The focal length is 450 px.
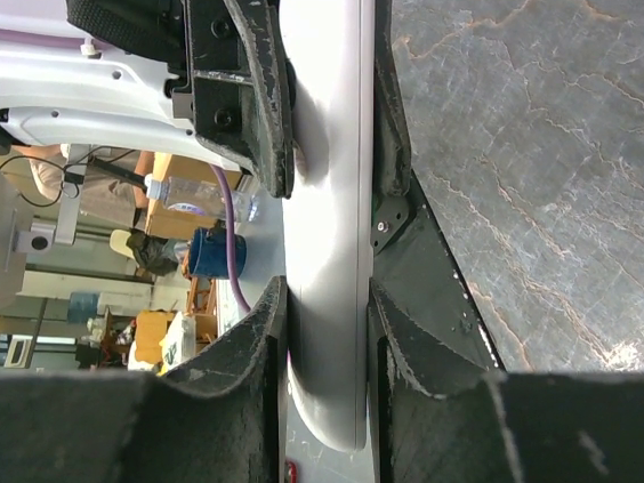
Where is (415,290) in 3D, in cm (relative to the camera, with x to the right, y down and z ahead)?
(8.0, 4.2, 38.4)

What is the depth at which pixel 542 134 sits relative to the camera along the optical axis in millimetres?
293

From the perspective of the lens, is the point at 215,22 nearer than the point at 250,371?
No

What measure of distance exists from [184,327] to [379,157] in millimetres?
2733

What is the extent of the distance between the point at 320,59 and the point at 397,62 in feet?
1.33

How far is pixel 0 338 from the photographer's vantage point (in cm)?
456.4

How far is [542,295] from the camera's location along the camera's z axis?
0.28 m

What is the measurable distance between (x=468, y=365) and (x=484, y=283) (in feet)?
0.85

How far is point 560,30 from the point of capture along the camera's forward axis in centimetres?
29.3

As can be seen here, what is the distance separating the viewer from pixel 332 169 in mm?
107

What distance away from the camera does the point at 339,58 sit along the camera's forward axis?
100mm

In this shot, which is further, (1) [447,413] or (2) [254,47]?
(2) [254,47]

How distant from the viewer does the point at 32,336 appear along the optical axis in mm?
4722

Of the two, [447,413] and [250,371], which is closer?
[447,413]

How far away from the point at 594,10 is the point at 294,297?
284 mm

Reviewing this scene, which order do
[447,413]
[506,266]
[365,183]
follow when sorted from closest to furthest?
[447,413] < [365,183] < [506,266]

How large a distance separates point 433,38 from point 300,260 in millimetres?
380

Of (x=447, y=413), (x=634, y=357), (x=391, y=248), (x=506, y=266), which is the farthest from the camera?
(x=391, y=248)

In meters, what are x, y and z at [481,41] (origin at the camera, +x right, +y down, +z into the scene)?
(0.132, -0.165, 0.360)

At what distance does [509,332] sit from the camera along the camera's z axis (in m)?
0.29

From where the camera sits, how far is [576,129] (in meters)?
0.27

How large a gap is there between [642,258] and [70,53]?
36.6 centimetres

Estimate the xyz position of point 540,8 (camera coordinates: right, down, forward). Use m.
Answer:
(0.158, -0.168, 0.310)
